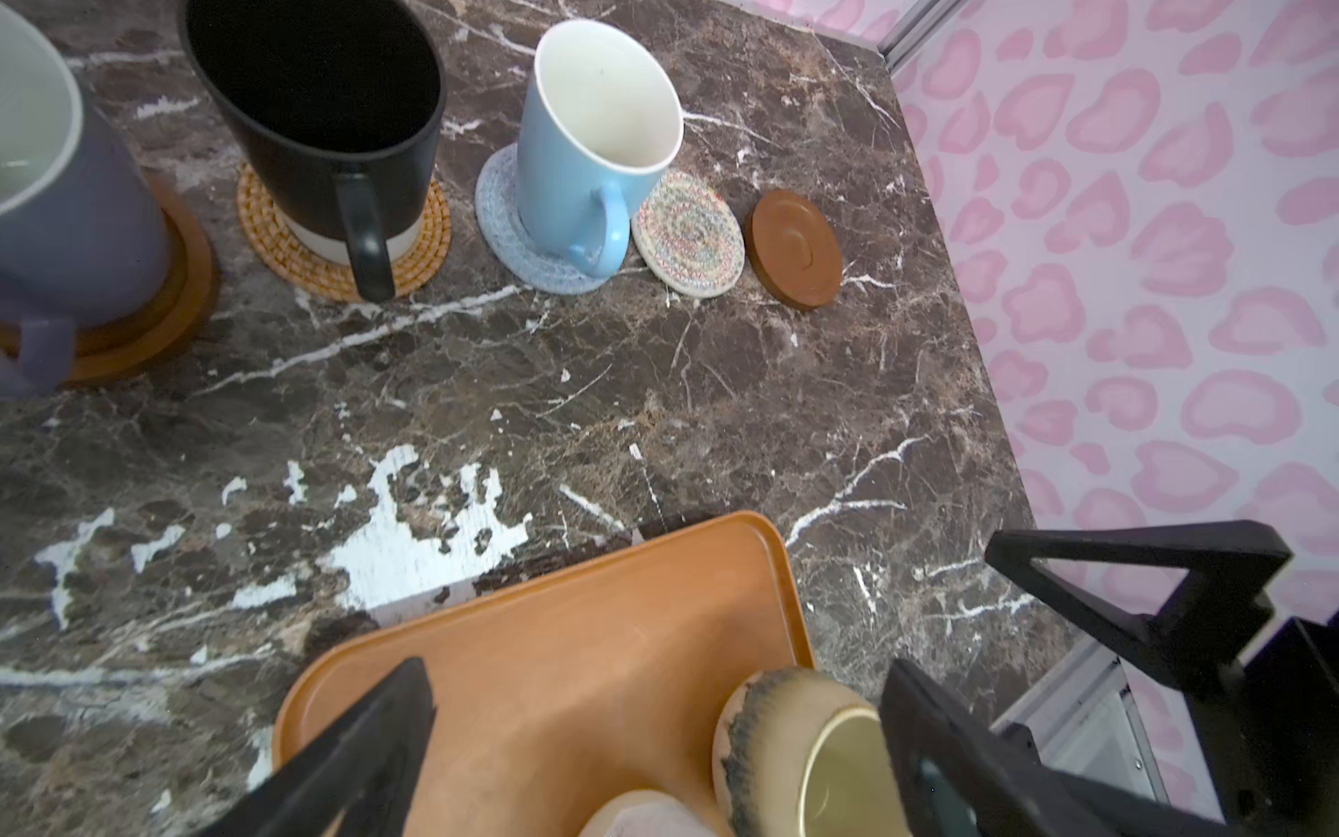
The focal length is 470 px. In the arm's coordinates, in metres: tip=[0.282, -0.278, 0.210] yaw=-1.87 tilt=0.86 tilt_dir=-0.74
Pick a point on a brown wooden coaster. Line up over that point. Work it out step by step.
Brown wooden coaster: pixel (797, 250)
Going straight down, the gripper lands at: (488, 611)
Error right in the image ~ 0.246 m
Error up in the image ~ 0.285 m
Image right, in the arm's axes = (cos(yaw), sin(yaw)) = (cos(-1.87), sin(-1.87)) = (-0.295, -0.956)
Image up, in the arm's axes = (-sin(yaw), cos(yaw)) = (0.956, -0.295)
Move = error right * image right + error up * image up = 0.246 * (-0.295, -0.956) + 0.285 * (0.956, -0.295) = (0.200, -0.319) m
Goal = tip + move = (0.282, -0.278) + (0.200, -0.319) = (0.482, -0.597) m
Length of the move = sqrt(0.200**2 + (-0.319)**2) = 0.377 m
Lined up to begin with (within 0.02 m)? 0.377 >= 0.02, so no
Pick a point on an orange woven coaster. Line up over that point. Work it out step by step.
Orange woven coaster: pixel (424, 243)
Going straight down, the gripper lands at: (488, 611)
Error right in the image ~ -0.058 m
Error up in the image ~ 0.201 m
Image right, in the arm's axes = (cos(yaw), sin(yaw)) = (cos(-1.87), sin(-1.87)) = (-0.295, -0.956)
Image up, in the arm's axes = (-sin(yaw), cos(yaw)) = (0.956, -0.295)
Move = error right * image right + error up * image up = -0.058 * (-0.295, -0.956) + 0.201 * (0.956, -0.295) = (0.209, -0.004) m
Goal = tip + move = (0.282, -0.278) + (0.209, -0.004) = (0.491, -0.282) m
Length of the move = sqrt(0.209**2 + (-0.004)**2) = 0.209 m
Lined up to begin with (within 0.02 m)? 0.209 >= 0.02, so no
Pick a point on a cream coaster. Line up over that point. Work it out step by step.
Cream coaster: pixel (689, 236)
Going straight down, the gripper lands at: (488, 611)
Error right in the image ~ 0.130 m
Error up in the image ~ 0.263 m
Image right, in the arm's axes = (cos(yaw), sin(yaw)) = (cos(-1.87), sin(-1.87)) = (-0.295, -0.956)
Image up, in the arm's axes = (-sin(yaw), cos(yaw)) = (0.956, -0.295)
Move = error right * image right + error up * image up = 0.130 * (-0.295, -0.956) + 0.263 * (0.956, -0.295) = (0.213, -0.202) m
Goal = tip + move = (0.282, -0.278) + (0.213, -0.202) = (0.495, -0.480) m
Length of the move = sqrt(0.213**2 + (-0.202)**2) = 0.294 m
Lined up to begin with (within 0.02 m)? 0.294 >= 0.02, so no
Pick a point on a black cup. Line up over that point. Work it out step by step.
Black cup: pixel (319, 109)
Going straight down, the gripper lands at: (488, 611)
Error right in the image ~ -0.112 m
Error up in the image ~ 0.234 m
Image right, in the arm's axes = (cos(yaw), sin(yaw)) = (cos(-1.87), sin(-1.87)) = (-0.295, -0.956)
Image up, in the arm's axes = (-sin(yaw), cos(yaw)) = (0.956, -0.295)
Move = error right * image right + error up * image up = -0.112 * (-0.295, -0.956) + 0.234 * (0.956, -0.295) = (0.257, 0.038) m
Goal = tip + move = (0.282, -0.278) + (0.257, 0.038) = (0.539, -0.240) m
Length of the move = sqrt(0.257**2 + 0.038**2) = 0.260 m
Lined up to begin with (within 0.02 m)? 0.260 >= 0.02, so no
